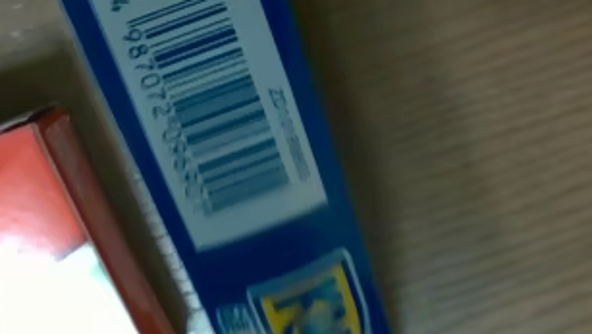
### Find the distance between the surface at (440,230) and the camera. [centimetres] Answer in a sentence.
In camera coordinates, the surface at (440,230) has a depth of 19.5 centimetres.

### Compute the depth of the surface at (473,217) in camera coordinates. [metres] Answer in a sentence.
The surface at (473,217) is at a depth of 0.195 metres.

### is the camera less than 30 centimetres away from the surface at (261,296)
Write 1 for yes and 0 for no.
1

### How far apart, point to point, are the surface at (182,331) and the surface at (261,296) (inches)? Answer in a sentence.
The Euclidean distance from the surface at (182,331) to the surface at (261,296) measures 1.8 inches.

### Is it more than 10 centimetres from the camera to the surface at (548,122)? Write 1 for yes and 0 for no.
1

